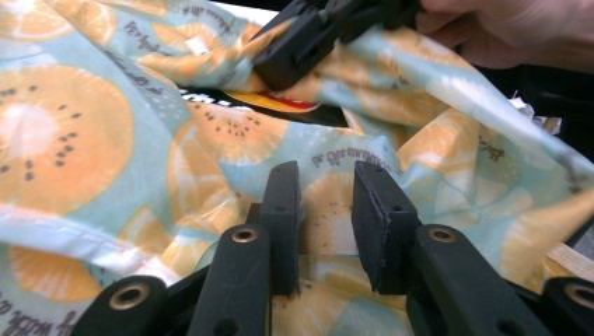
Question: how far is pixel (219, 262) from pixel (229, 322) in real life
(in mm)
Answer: Close to 14 mm.

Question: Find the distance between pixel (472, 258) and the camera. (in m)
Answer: I'd estimate 0.063 m.

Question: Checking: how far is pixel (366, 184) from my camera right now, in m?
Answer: 0.089 m, roughly.

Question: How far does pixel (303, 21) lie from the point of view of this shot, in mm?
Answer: Roughly 137 mm.

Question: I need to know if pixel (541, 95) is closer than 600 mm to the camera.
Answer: Yep

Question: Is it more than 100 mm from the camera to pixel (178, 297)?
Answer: Nope

